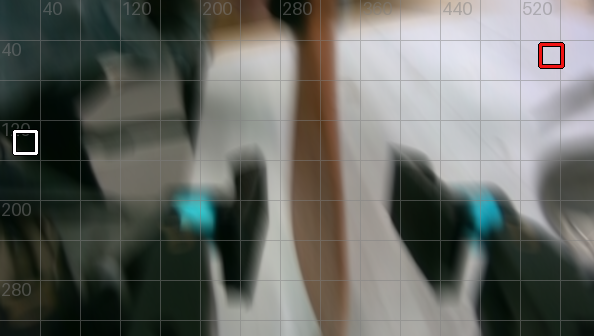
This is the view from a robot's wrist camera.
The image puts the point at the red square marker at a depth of 338 mm.
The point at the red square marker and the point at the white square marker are 614 mm apart.
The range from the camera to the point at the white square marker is 358 mm.
